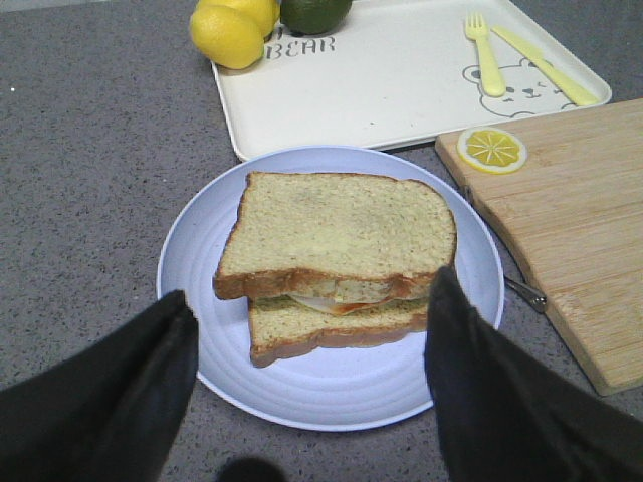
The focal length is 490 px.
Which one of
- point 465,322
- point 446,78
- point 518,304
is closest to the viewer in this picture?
point 465,322

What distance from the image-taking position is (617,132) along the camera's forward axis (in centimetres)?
44.1

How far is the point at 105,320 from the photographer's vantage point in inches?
12.86

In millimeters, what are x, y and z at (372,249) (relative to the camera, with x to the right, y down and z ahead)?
(30, 18, 291)

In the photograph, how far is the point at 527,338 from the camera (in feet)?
1.057

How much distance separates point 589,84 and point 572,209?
0.655 ft

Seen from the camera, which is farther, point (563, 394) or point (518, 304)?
point (518, 304)

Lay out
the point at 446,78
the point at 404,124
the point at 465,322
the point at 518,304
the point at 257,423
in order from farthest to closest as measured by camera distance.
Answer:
the point at 446,78 → the point at 404,124 → the point at 518,304 → the point at 257,423 → the point at 465,322

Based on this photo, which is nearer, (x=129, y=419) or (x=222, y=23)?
(x=129, y=419)

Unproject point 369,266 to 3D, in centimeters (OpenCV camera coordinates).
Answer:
(2.7, 2.7, 28.0)

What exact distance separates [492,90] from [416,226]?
25.3 cm

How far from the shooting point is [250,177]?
1.129 ft

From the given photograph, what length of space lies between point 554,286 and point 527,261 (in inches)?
0.95

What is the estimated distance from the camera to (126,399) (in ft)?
0.258

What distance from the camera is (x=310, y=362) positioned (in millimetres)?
306

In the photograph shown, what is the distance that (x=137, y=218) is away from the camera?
38.8cm

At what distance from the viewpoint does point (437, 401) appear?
10.6 cm

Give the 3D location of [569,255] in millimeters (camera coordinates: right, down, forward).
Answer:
(173, 26, 347)

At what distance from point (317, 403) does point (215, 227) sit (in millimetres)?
149

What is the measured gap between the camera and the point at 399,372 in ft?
0.994

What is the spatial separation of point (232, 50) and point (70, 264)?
0.840 ft

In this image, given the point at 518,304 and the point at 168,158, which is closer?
the point at 518,304

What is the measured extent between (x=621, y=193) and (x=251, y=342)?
0.308 m
